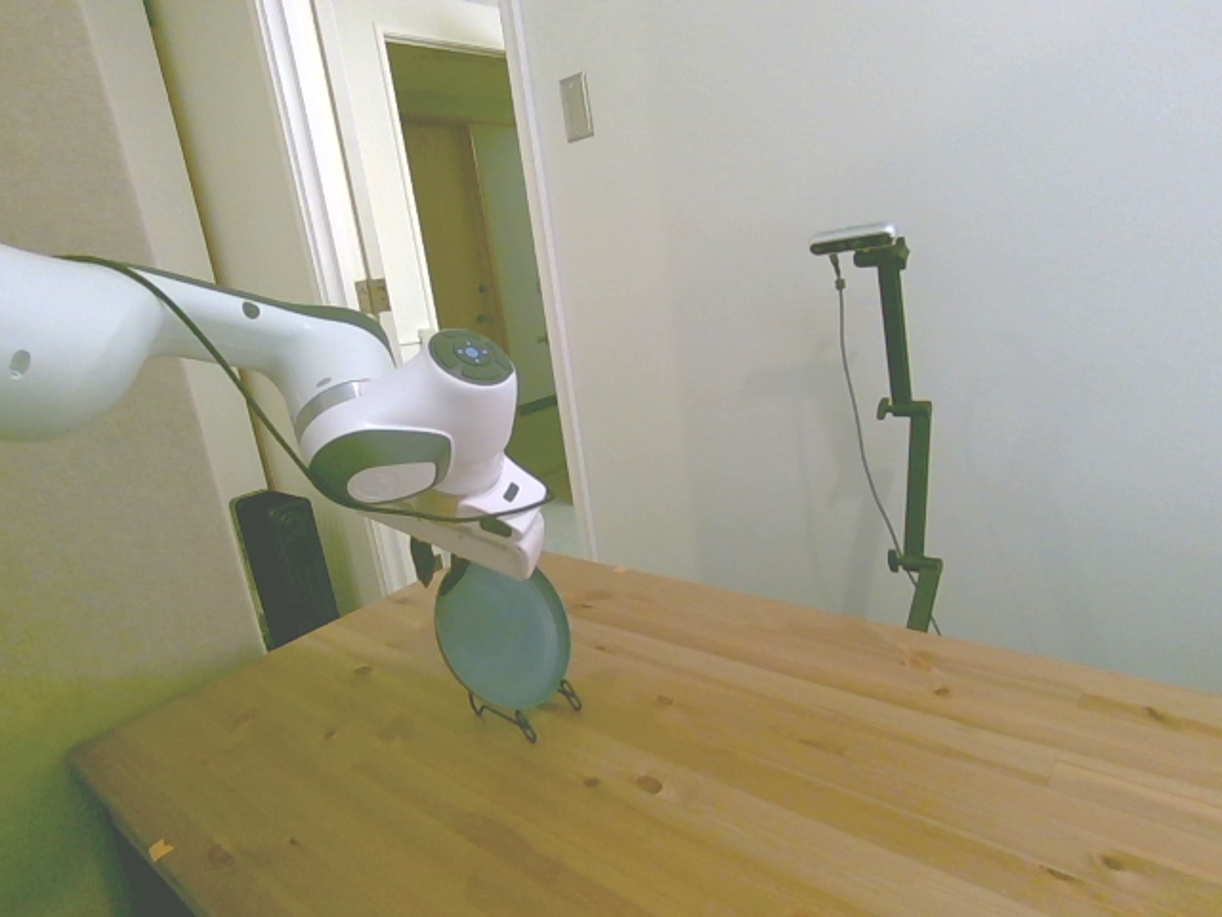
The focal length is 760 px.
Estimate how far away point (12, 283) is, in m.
0.396
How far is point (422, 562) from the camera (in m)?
0.811
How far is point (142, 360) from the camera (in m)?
0.469
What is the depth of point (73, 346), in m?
0.414
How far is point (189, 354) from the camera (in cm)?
56.8
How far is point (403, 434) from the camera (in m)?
0.580
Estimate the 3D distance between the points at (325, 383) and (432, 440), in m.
0.094
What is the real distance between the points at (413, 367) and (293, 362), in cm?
10.7
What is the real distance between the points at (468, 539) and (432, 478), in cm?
14.7
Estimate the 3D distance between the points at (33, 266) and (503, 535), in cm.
40.0
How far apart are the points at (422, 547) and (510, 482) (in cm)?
14.6
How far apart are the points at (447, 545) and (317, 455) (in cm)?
22.2
